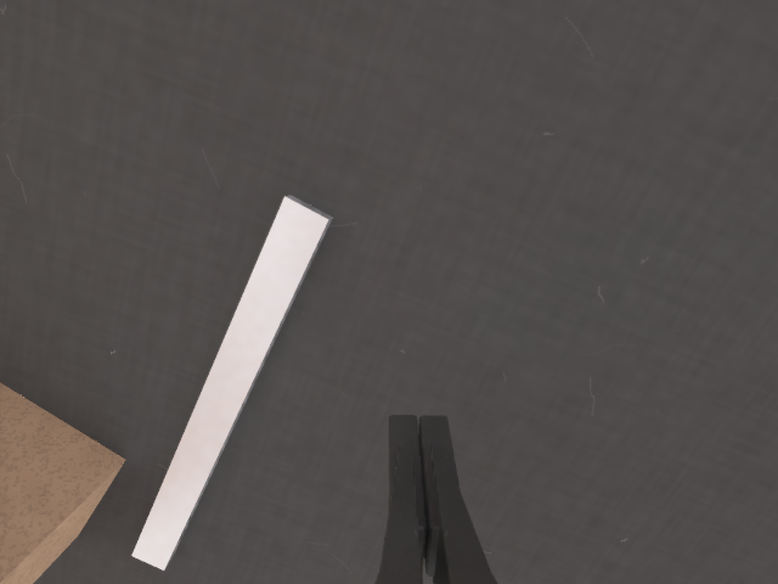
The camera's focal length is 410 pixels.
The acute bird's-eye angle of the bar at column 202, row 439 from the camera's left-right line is 62 deg.
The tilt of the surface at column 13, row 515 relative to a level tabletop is 90 deg.
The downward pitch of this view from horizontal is 73 deg.
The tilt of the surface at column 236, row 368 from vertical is 90 deg.
